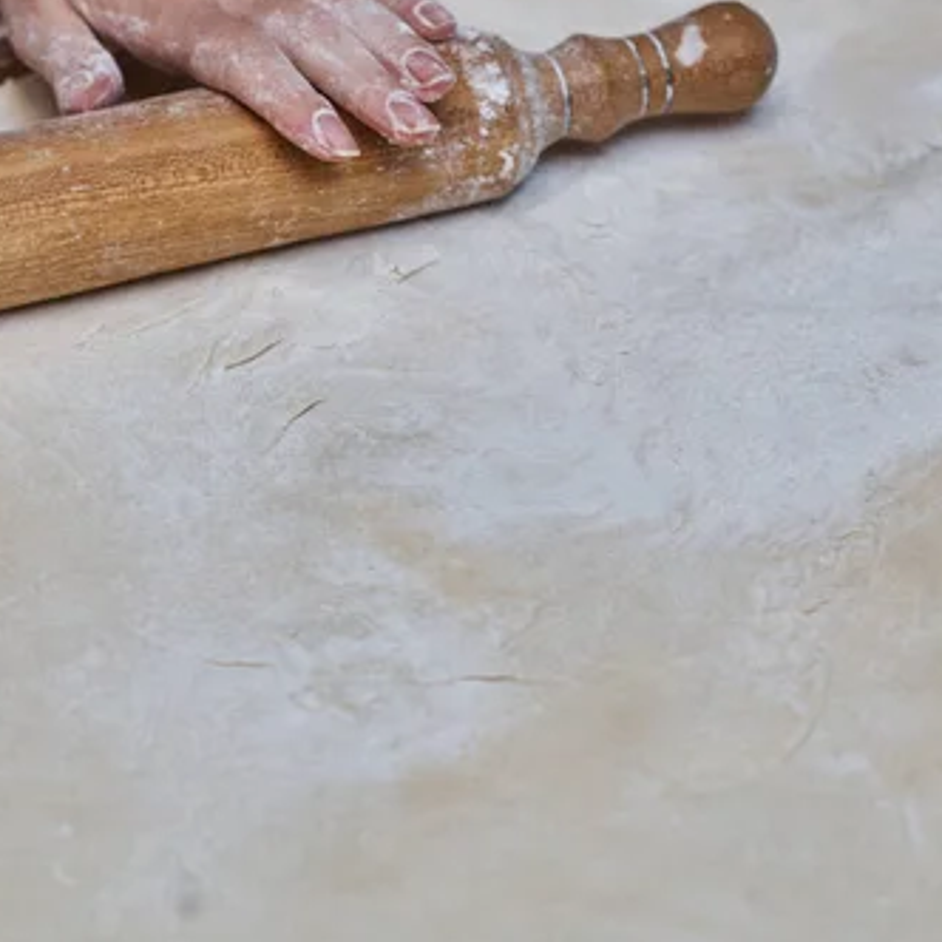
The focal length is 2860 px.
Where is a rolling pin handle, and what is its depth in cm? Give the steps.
Pixel: (668, 72)
Edge pixels: (568, 95), (776, 46)
Size in pixels = √((776 − 568)² + (95 − 46)²) = 214 px
Actual size ≈ 8.0 cm
Distance = focal length × actual size / size in pixels = 2860 × 8.0 / 214 = 106.9 cm
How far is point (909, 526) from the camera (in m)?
0.93
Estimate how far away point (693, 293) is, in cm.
102.2
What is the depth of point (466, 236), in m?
1.05
